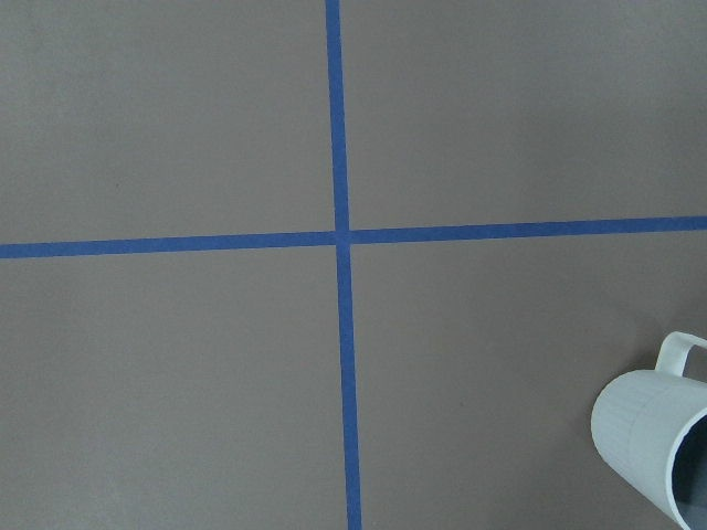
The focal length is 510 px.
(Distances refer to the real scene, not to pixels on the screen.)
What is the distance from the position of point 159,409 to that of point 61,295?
0.106m

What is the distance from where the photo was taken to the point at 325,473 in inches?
14.14

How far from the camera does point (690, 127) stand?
1.181ft

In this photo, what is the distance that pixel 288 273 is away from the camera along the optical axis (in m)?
0.360

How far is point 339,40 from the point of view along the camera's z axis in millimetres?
361

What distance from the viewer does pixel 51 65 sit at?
1.188 ft

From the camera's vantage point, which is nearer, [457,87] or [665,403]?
[665,403]

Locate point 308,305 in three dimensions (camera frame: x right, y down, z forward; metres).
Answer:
(-0.032, 0.026, 0.360)

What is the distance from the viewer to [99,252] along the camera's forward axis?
36.1 cm

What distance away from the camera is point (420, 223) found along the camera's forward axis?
0.360m

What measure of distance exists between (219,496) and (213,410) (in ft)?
0.198

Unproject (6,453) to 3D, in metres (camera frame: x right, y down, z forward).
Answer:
(-0.246, 0.131, 0.360)

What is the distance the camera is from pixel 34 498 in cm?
36.0

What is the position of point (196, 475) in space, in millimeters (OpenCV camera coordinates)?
(-111, 145, 360)

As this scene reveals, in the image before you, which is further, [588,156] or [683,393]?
[588,156]

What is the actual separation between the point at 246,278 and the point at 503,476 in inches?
8.91

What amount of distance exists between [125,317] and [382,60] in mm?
256

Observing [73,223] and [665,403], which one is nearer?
[665,403]

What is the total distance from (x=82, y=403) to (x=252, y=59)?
0.270 m

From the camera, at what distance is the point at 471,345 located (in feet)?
1.180

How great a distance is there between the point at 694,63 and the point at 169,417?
17.56 inches
